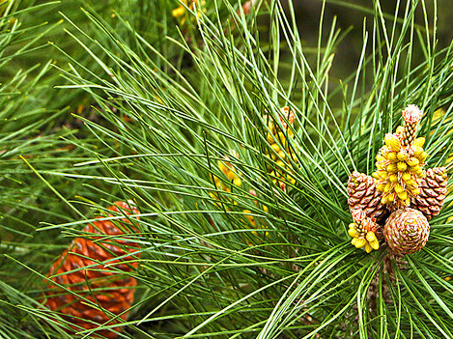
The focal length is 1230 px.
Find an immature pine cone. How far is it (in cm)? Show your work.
Pixel: (97, 273)
Edge pixels: (79, 325), (120, 201)
Size in the image = √((120 - 79)² + (325 - 201)²) = 131 px
Actual size ≈ 7.4 cm
Depth = focal length × actual size / size in the image = 1230 × 7.4 / 131 = 69.5 cm
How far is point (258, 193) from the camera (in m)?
0.617
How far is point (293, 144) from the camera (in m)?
0.613
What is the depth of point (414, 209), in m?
0.584
